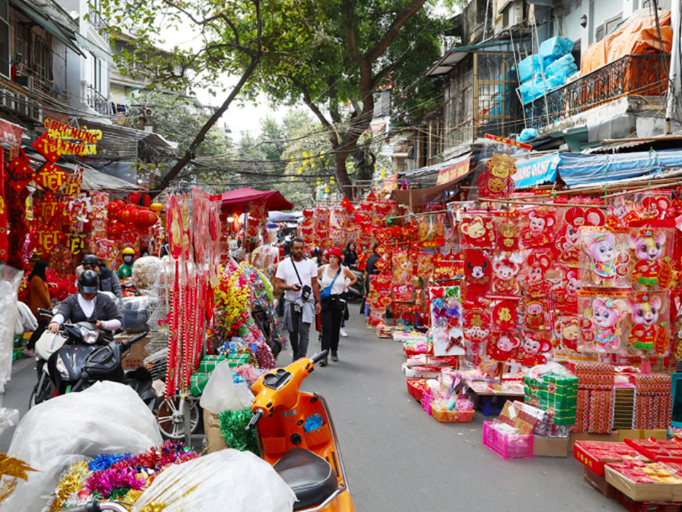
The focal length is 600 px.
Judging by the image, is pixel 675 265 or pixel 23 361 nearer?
pixel 675 265

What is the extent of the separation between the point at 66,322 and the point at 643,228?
16.9ft

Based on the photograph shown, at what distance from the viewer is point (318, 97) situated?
22368mm

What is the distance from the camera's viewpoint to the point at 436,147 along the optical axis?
23504 mm

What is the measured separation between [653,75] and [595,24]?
3414 mm

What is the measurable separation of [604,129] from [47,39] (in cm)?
1382

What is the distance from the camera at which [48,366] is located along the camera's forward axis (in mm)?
4547

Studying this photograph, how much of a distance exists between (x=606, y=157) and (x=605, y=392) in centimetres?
431

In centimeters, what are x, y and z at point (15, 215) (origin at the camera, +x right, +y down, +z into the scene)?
(-571, -72, 1014)

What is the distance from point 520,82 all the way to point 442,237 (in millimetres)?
7958

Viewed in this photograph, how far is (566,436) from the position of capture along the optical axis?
5.56 meters

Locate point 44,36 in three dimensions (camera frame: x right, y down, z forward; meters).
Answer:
(-7.80, -5.76, 15.23)

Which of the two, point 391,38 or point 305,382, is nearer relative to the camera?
point 305,382

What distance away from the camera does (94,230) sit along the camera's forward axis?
1141 centimetres

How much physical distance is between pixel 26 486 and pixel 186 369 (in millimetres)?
2294

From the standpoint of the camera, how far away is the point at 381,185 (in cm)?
2715

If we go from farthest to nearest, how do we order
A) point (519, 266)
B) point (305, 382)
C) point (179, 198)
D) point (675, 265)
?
point (305, 382)
point (519, 266)
point (675, 265)
point (179, 198)

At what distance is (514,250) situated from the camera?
6.57 metres

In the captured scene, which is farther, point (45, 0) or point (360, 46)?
point (360, 46)

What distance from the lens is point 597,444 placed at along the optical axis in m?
5.01

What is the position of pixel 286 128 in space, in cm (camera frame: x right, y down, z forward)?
(-430, -1000, 4669)

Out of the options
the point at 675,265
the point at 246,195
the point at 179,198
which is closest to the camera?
the point at 179,198

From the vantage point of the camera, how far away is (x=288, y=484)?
9.26 ft
